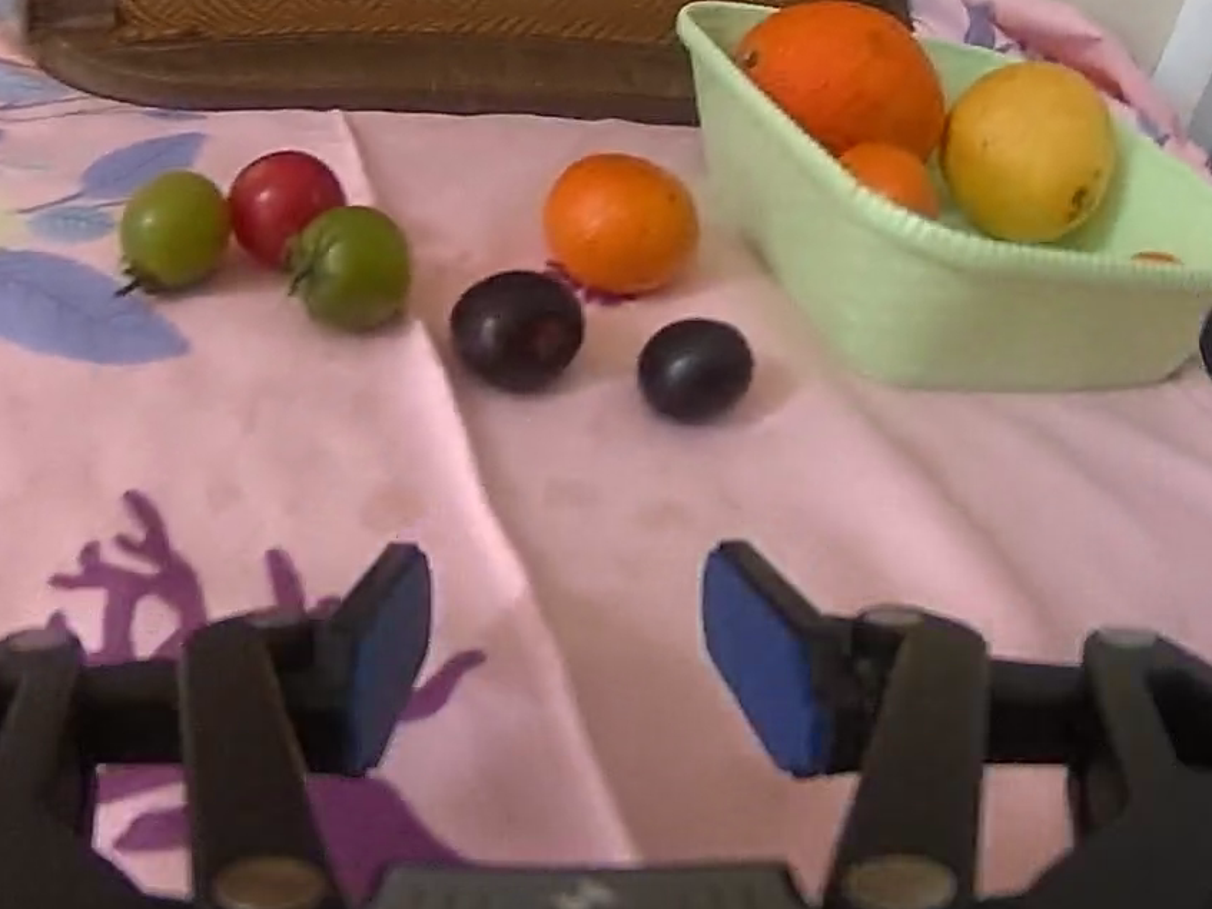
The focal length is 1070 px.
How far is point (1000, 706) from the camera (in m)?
0.09
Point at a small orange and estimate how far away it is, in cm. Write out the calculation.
Location: (617, 218)
Edges: (544, 224), (697, 224)
Size in pixels = 697 - 544 = 153 px
True size ≈ 3.9 cm
Distance from the camera = focal length * true size / size in pixels = 1070 * 3.9 / 153 = 27.3 cm
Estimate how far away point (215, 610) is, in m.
0.17
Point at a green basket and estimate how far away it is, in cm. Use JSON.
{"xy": [919, 301], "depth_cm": 24.7}
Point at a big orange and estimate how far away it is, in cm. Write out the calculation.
Location: (840, 69)
Edges: (784, 8), (929, 154)
Size in pixels = sqrt((929 - 784)^2 + (154 - 8)^2) = 206 px
True size ≈ 6.6 cm
Distance from the camera = focal length * true size / size in pixels = 1070 * 6.6 / 206 = 34.3 cm
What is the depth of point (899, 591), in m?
0.21
